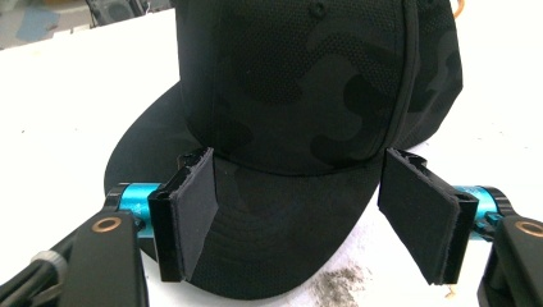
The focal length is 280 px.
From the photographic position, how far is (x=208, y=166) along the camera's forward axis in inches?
3.81

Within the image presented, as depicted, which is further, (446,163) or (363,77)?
(446,163)

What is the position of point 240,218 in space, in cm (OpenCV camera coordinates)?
(-1.7, 3.4, 14.8)

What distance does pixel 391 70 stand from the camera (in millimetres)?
128

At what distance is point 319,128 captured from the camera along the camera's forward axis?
142 millimetres

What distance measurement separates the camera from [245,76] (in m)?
0.135

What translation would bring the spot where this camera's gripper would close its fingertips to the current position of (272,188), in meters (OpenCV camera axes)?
(-0.009, 0.012, 0.044)

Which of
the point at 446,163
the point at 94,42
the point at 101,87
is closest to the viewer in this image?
the point at 446,163

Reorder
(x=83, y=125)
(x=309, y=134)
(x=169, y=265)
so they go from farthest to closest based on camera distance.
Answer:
(x=83, y=125) > (x=309, y=134) > (x=169, y=265)

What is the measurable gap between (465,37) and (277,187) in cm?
26.0

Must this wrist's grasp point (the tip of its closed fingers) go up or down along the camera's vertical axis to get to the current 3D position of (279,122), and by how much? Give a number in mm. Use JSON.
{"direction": "up", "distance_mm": 24}

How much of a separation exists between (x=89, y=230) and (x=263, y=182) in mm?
104

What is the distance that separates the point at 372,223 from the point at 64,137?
239mm

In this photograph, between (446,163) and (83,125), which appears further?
(83,125)

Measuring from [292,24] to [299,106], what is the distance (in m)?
0.037

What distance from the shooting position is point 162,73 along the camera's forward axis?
0.878ft

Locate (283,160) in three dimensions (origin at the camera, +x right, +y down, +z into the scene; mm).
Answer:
(7, 4, 155)

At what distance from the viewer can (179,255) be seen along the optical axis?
2.86 inches

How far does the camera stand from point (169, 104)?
204mm

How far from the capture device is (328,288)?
0.137 meters

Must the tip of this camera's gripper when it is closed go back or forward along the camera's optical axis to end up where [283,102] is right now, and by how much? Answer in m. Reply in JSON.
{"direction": "forward", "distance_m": 0.024}

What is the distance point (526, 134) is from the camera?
195mm

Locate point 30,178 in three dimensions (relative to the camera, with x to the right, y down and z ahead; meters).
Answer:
(-0.174, 0.018, 0.198)

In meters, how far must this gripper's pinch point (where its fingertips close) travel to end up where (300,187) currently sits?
0.047

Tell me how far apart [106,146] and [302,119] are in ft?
0.523

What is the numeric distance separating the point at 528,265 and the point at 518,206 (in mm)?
144

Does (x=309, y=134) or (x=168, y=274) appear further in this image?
(x=309, y=134)
